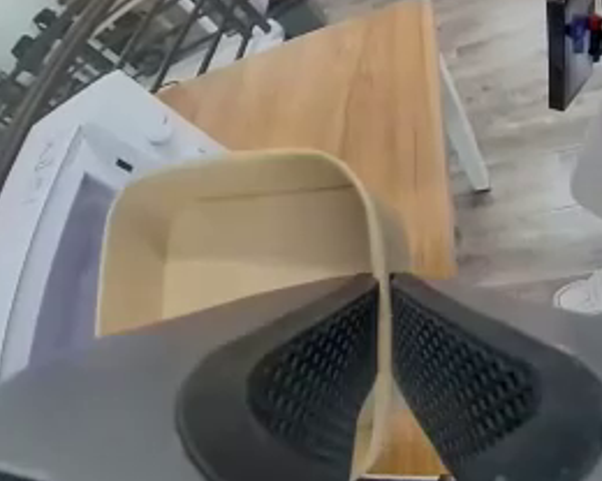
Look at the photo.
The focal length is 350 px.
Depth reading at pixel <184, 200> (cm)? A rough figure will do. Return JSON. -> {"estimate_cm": 20}
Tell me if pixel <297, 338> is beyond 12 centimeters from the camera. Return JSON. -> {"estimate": false}
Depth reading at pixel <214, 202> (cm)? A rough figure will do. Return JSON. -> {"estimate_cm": 19}
